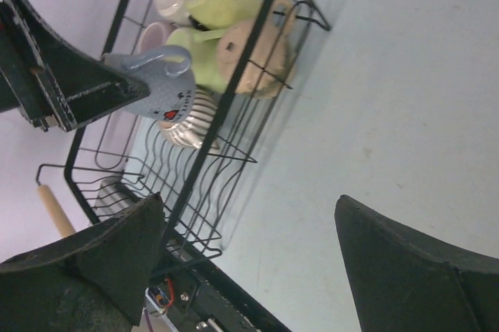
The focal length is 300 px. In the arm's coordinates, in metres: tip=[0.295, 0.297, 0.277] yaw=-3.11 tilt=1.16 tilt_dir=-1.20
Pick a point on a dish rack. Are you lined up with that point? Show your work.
Dish rack: at (193, 176)
Spot straight below the gripper: (383, 207)
Error right in the image ≈ -0.169 m
Error up in the image ≈ 0.035 m
Image right, in the arm's axes = (cos(yaw), sin(yaw)) = (cos(-3.11), sin(-3.11)) = (-1.000, -0.032)
Image up, in the arm's axes = (-sin(yaw), cos(yaw)) = (0.032, -1.000)
Move = error right × image right + error up × image up = -0.169 × (-1.000, -0.032) + 0.035 × (0.032, -1.000) = (0.170, -0.030) m
Goal = tip + move = (0.295, 0.297) + (0.170, -0.030) = (0.465, 0.267) m
Distance to move = √(0.170² + (-0.030)²) = 0.173 m
Lined up (within 0.02 m)? 0.173 ≥ 0.02, so no
